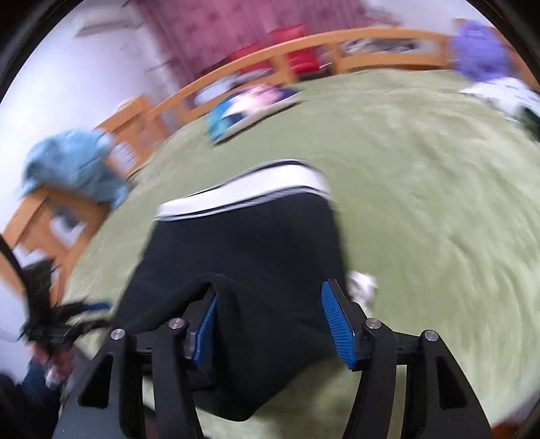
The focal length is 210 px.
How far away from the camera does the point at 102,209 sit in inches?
28.56

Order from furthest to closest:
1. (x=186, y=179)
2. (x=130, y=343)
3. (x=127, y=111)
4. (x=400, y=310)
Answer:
(x=127, y=111) > (x=186, y=179) > (x=400, y=310) > (x=130, y=343)

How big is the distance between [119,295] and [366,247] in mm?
427

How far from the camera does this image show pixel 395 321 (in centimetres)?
14.9

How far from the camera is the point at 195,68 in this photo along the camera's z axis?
173.2 cm

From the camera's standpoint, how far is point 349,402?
11.7 centimetres

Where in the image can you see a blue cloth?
(74,162)

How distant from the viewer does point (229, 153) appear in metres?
0.533

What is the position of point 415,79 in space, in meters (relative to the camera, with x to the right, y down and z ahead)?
(0.605, -0.642, 0.548)

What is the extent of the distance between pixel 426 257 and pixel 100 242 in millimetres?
852

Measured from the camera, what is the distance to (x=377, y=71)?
26.72 inches

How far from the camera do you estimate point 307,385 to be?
140 millimetres

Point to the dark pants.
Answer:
[242, 257]

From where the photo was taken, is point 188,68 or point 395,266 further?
point 188,68

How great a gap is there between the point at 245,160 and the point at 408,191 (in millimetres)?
353

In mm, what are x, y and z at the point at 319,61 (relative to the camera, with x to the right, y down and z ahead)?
(383, -1408, 1284)

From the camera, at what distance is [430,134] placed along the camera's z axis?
0.964ft

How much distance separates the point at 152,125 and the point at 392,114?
1286 millimetres

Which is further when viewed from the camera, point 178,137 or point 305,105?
point 178,137
